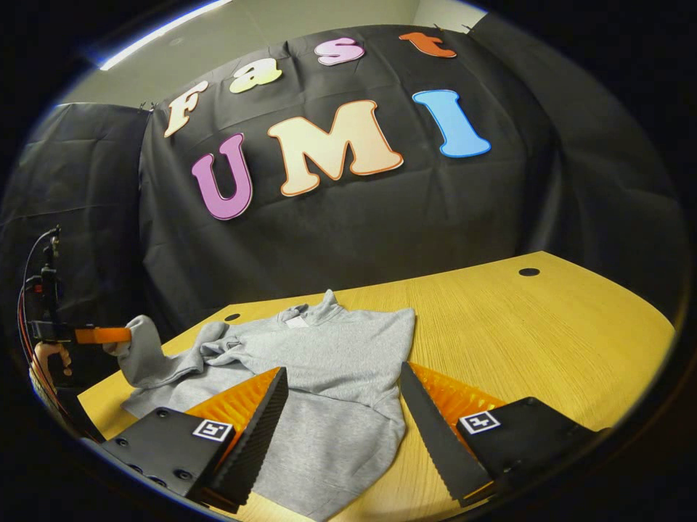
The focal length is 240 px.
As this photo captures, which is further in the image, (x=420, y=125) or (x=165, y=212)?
(x=165, y=212)

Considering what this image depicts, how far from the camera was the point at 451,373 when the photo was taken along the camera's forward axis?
0.239 m

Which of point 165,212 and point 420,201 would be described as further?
point 165,212

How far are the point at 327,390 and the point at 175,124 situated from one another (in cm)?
127.8

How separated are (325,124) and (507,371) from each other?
2.611ft

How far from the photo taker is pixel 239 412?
79mm

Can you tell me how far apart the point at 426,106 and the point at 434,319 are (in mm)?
710

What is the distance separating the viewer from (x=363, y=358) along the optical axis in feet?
1.044

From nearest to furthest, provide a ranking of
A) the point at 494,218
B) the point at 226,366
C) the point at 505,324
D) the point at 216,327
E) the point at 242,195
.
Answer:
the point at 505,324 < the point at 226,366 < the point at 216,327 < the point at 494,218 < the point at 242,195

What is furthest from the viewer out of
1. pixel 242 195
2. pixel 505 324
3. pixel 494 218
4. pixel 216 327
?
pixel 242 195

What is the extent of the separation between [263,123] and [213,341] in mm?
773

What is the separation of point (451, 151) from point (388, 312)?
21.93 inches

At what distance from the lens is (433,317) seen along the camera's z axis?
1.309ft

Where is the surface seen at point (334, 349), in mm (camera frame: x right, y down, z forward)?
(-23, 168, 365)

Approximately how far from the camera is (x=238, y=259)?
0.762 meters

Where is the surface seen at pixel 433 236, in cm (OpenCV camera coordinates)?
(25.0, -8.1, 64.5)

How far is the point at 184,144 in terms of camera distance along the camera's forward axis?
2.224ft

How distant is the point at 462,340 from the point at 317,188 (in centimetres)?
58.5

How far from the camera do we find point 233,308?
2.531ft

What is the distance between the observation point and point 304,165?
2.084 ft

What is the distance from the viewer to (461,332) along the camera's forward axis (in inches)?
12.76

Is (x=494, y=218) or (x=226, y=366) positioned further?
(x=494, y=218)

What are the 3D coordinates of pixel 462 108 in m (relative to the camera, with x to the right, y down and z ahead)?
(0.387, -0.582, 0.538)
